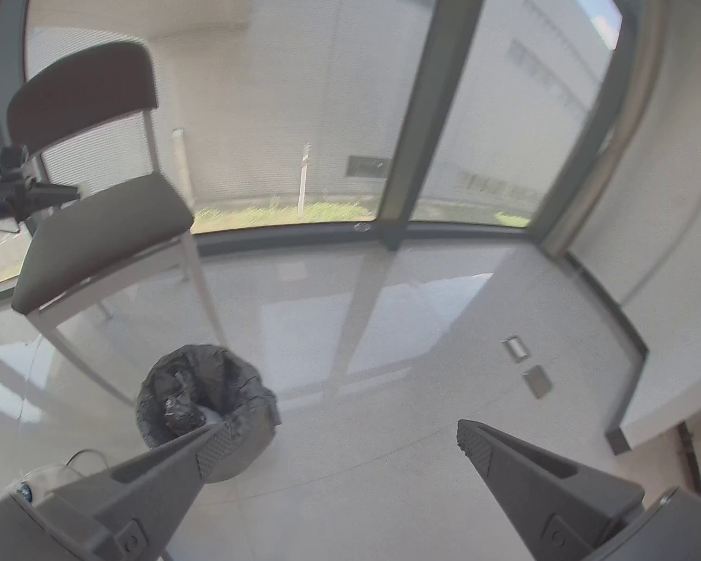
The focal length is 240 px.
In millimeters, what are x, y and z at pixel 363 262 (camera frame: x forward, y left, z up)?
(1069, -57, 81)

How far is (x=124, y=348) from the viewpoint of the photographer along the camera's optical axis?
22.07 inches

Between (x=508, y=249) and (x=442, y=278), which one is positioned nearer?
(x=442, y=278)

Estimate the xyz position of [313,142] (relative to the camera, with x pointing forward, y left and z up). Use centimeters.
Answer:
(85.5, 13.6, 52.9)

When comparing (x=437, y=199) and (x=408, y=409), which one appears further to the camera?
(x=437, y=199)

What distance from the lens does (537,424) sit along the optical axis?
2.085ft

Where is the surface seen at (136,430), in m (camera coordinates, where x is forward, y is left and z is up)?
(0.416, 0.567, -0.380)

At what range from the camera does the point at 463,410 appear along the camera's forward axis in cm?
65.1

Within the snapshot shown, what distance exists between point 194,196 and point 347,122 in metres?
0.650

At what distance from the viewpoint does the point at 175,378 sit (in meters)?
0.357

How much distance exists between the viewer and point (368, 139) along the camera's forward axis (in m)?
0.917

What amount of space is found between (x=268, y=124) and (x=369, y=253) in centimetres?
68.0

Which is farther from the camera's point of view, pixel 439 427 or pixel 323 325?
pixel 323 325

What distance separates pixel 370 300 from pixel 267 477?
66.9 centimetres

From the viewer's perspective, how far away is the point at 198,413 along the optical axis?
1.128 feet

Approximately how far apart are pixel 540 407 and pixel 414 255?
876 millimetres

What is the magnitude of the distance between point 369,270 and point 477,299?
525 mm

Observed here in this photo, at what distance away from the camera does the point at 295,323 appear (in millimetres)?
775

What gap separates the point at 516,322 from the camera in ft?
3.259

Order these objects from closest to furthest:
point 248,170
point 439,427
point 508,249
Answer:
point 439,427
point 248,170
point 508,249

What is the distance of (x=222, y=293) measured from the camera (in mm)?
803

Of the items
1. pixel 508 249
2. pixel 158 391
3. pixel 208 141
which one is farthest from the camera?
pixel 508 249

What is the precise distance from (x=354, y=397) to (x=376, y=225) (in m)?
0.835
